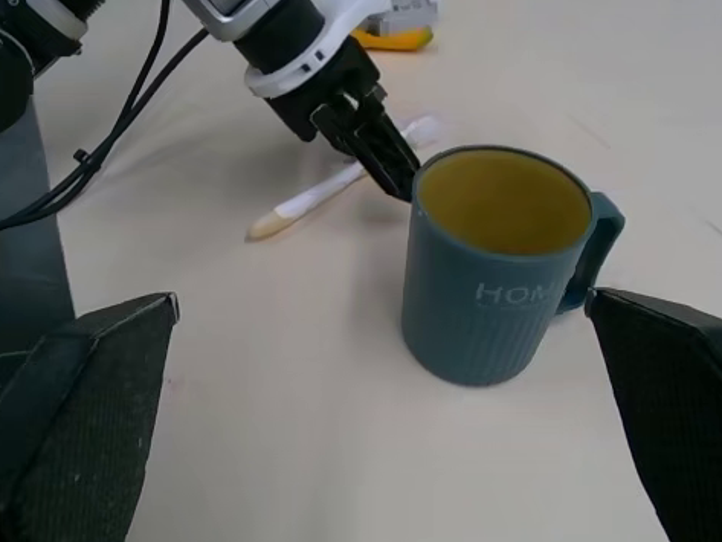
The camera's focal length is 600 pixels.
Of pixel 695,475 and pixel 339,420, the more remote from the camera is pixel 339,420.
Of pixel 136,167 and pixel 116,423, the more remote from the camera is pixel 136,167.
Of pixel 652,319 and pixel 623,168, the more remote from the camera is pixel 623,168.
